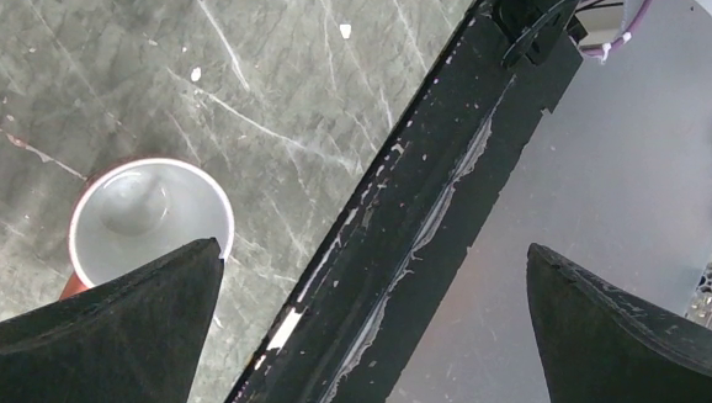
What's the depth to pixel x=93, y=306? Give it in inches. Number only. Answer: 3.8
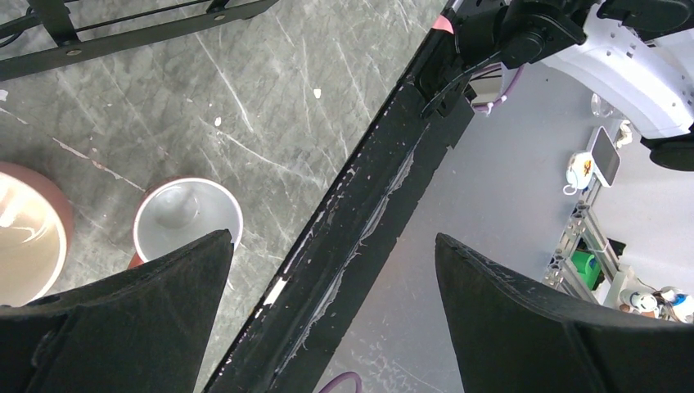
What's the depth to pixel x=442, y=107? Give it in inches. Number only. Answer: 18.1
